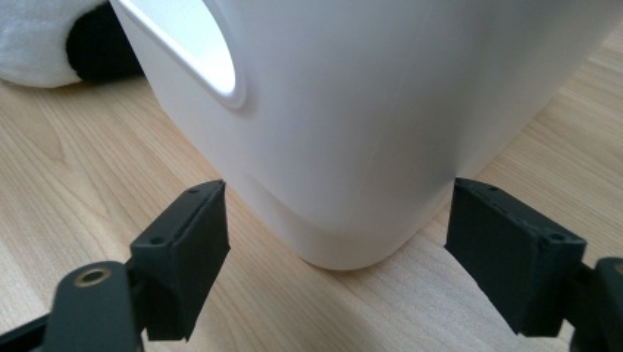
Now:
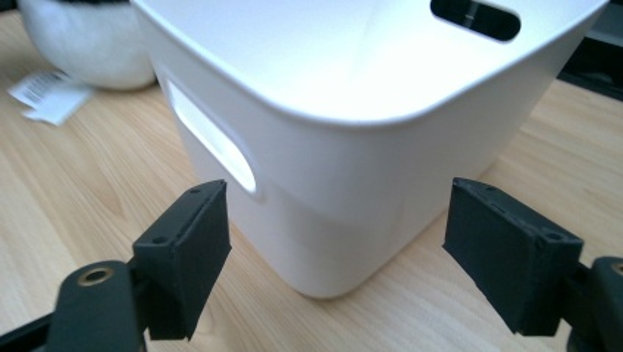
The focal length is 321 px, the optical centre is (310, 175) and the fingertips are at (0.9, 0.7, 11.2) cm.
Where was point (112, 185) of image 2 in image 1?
[52, 124]
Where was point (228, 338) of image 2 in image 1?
[210, 327]
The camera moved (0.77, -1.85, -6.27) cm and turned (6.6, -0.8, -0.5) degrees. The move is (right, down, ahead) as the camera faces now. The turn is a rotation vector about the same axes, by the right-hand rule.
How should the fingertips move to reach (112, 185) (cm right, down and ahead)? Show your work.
Same point in image 1: (52, 124)
Lens distortion: small
With the camera's turn undone = (52, 124) rotated by (-6.6, 0.8, 0.5) degrees = (63, 160)
Parallax in x = 63 - 112 = -49 px
Pixels from centre = 63 - 310 = -247 px
Depth = (focal length · move right - pixels from centre · move ahead) / parallax = (321 · 0.77 - (-247) · (-6.27)) / (-49) = (247.17 - 1548.69) / (-49) = -1301.52 / (-49) = 26.6 cm
Right of the camera ≈ -16.7 cm
Down from the camera ≈ 0.8 cm
From the fingertips = (right, down, depth) - fingertips = (-16.7, 0.8, 26.6) - (0.9, 0.7, 11.2) = (-17.6, 0.1, 15.4) cm
Between the fingers? no
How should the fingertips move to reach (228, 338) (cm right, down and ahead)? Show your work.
Same point in image 1: (210, 327)
Lens distortion: small
With the camera's turn undone = (210, 327) rotated by (-6.6, 0.8, 0.5) degrees = (207, 373)
Parallax in y = 373 - 338 = 35 px
Pixels from centre = 373 - 175 = 198 px
Depth = (focal length · move down - pixels from centre · move ahead) / parallax = (321 · (-1.85) - 198 · (-6.27)) / 35 = (-593.85 - (-1241.46)) / 35 = 647.61 / 35 = 18.5 cm
Right of the camera = (x - centre x) · depth / focal length = (228 - 310) · 18.5 / 321 = -4.7 cm
Down from the camera = (y - centre y) · depth / focal length = (338 - 175) · 18.5 / 321 = 9.4 cm
From the fingertips = (right, down, depth) - fingertips = (-4.7, 9.4, 18.5) - (0.9, 0.7, 11.2) = (-5.6, 8.7, 7.3) cm
Between the fingers? no
